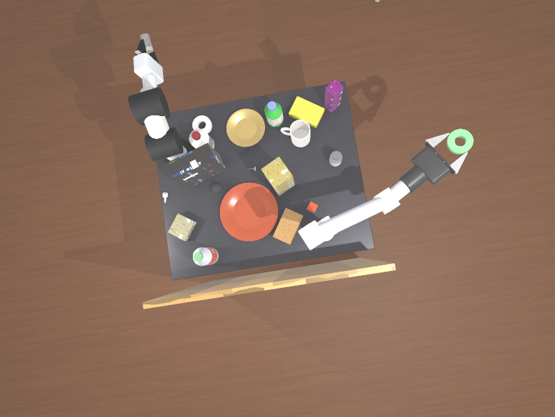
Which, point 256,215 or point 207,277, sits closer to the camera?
point 256,215

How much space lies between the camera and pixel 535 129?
7.335 feet

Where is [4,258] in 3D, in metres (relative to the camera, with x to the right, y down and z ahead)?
(-1.466, 0.266, 2.378)

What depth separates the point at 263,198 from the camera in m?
1.618

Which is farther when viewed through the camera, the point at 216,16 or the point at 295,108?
the point at 216,16

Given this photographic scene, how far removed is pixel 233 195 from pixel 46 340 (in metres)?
1.458

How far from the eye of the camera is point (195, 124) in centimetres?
165.2

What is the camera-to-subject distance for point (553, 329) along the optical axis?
7.027ft

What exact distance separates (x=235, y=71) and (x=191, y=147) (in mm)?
915

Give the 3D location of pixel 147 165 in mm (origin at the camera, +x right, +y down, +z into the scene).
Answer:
(-695, -228, 2367)

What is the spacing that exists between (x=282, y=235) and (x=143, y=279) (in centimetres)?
107.3

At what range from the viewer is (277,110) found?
151.8cm

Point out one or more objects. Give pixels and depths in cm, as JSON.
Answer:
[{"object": "box", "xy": [333, 95], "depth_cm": 145.1}, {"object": "plate", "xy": [248, 211], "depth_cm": 162.2}, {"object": "bottle", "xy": [200, 138], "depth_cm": 153.9}]

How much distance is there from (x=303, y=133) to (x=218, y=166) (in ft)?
1.114

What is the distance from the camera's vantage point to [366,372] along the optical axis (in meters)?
2.187

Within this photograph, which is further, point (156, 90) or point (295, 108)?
point (295, 108)

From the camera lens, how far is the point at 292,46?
7.774 ft

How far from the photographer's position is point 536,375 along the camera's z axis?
83.78 inches
